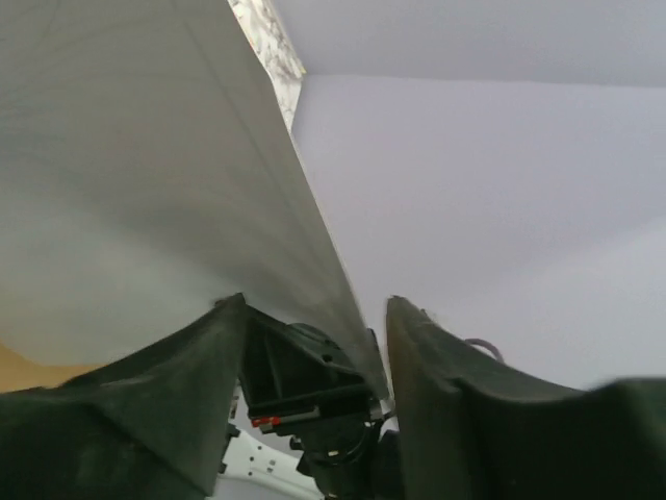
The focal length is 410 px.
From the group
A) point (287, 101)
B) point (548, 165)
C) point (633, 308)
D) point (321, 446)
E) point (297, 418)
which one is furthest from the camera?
point (287, 101)

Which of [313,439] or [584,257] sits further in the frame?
[584,257]

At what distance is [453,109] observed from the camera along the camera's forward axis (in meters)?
0.912

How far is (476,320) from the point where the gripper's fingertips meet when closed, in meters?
0.729

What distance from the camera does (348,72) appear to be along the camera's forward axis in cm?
98.1

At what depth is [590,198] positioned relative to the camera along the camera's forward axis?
0.803 metres

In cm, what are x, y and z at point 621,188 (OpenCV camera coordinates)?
(56.1, -13.1, 79.1)

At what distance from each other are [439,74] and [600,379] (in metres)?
0.705

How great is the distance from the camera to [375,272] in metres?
0.880

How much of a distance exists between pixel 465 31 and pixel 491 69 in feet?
0.416

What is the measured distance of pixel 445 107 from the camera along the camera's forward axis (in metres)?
0.916

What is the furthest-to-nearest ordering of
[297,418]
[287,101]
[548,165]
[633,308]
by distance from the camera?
[287,101] → [548,165] → [633,308] → [297,418]

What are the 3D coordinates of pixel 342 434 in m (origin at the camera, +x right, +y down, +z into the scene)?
(0.005, 0.136, 0.307)

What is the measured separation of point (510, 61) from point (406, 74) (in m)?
0.226

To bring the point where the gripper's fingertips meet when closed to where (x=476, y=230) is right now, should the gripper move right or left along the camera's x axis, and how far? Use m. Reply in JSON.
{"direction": "right", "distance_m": 0.299}

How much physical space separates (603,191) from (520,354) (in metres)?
0.363

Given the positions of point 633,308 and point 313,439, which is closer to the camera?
point 313,439

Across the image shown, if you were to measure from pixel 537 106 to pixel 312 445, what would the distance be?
2.787ft

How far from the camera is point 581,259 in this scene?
784mm

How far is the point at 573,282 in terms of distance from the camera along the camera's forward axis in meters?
0.778

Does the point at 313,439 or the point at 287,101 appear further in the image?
the point at 287,101

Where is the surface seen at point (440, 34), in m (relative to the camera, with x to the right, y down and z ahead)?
(0.205, -0.430, 0.791)

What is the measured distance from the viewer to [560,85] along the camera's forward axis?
859 millimetres

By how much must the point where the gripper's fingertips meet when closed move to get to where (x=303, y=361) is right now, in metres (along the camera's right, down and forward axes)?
(-0.016, 0.055, 0.131)

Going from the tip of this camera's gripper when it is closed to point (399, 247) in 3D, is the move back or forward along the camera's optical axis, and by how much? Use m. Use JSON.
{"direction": "forward", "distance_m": 0.730}

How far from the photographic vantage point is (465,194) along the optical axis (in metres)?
0.869

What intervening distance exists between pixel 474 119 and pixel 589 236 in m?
0.343
